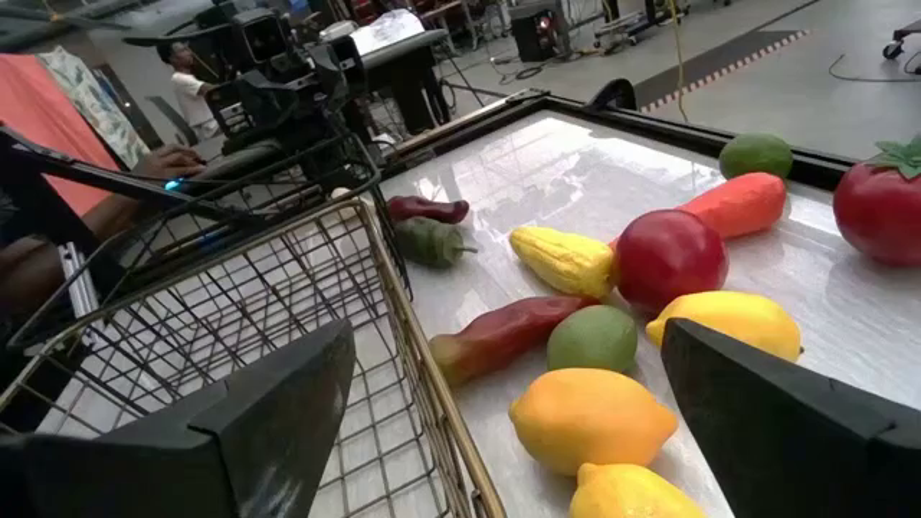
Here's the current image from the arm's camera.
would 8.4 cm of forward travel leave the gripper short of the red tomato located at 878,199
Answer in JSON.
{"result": true}
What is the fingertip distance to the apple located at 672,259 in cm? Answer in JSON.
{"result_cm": 21.8}
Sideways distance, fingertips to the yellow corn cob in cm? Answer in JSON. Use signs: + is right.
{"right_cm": 7.0}
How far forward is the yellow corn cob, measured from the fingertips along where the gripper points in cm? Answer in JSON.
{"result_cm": 22.6}
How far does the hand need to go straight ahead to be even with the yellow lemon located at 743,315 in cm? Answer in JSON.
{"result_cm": 12.0}
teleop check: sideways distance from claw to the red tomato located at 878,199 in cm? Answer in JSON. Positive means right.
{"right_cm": 23.2}
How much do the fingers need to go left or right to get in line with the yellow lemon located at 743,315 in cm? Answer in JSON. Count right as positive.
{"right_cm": 13.8}
